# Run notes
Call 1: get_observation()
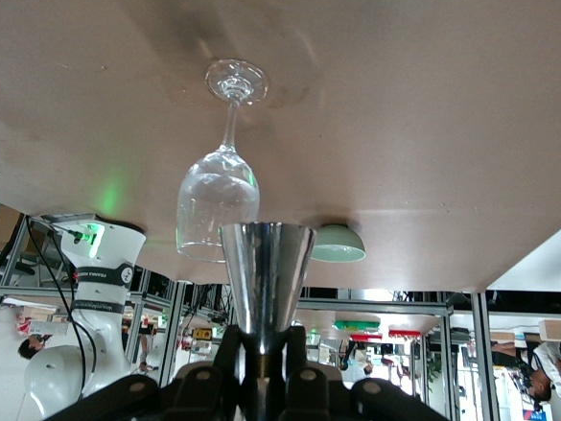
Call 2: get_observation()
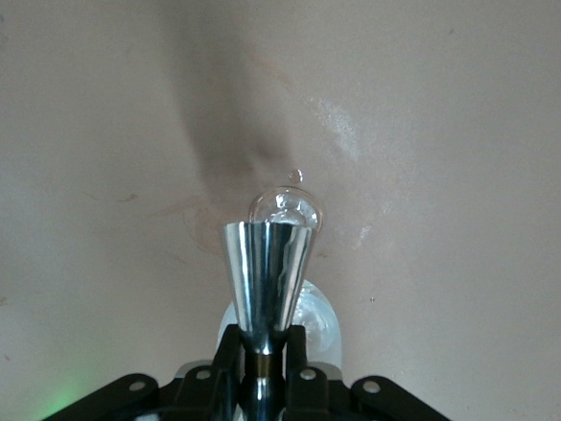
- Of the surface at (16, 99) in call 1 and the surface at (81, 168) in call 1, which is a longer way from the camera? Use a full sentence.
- Of the pair the surface at (16, 99) in call 1 and the surface at (81, 168) in call 1, the one farther out is the surface at (81, 168) in call 1.
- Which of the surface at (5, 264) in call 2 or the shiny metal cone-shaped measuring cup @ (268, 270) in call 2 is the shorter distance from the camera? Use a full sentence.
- Comparing the surface at (5, 264) in call 2 with the shiny metal cone-shaped measuring cup @ (268, 270) in call 2, the nearer to the camera is the shiny metal cone-shaped measuring cup @ (268, 270) in call 2.
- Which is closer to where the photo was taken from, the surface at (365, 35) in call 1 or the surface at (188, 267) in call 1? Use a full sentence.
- Of the surface at (365, 35) in call 1 and the surface at (188, 267) in call 1, the camera is closer to the surface at (365, 35) in call 1.
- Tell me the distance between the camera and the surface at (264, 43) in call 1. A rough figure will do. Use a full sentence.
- Along the camera's viewing axis, the surface at (264, 43) in call 1 is 0.36 m out.
